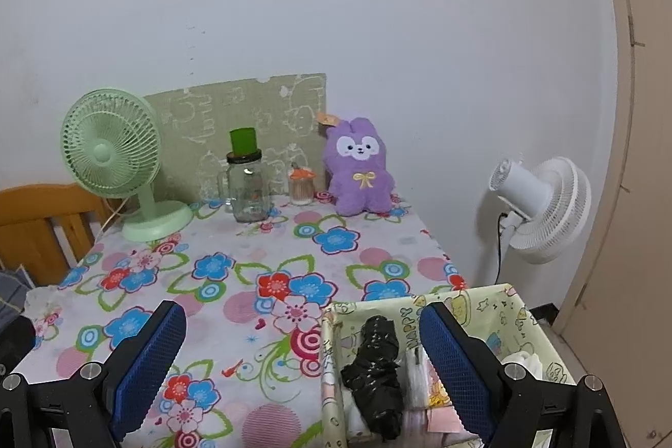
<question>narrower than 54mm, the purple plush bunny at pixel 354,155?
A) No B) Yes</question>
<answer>A</answer>
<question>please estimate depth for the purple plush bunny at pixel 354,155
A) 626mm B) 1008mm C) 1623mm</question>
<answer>A</answer>
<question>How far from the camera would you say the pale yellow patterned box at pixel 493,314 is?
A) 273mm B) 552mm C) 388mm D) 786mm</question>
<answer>A</answer>
